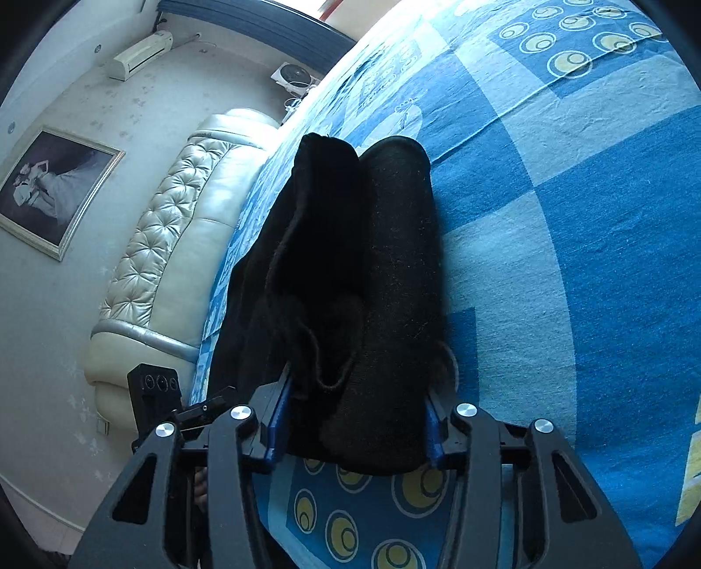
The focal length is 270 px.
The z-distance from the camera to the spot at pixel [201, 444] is 6.0 cm.
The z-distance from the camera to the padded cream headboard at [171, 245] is 103.1 cm.
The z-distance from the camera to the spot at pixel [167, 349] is 88.6 cm.
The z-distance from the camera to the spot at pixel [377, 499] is 9.2 cm.
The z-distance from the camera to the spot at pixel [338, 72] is 70.9 cm.
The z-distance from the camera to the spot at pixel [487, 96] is 10.9 cm.
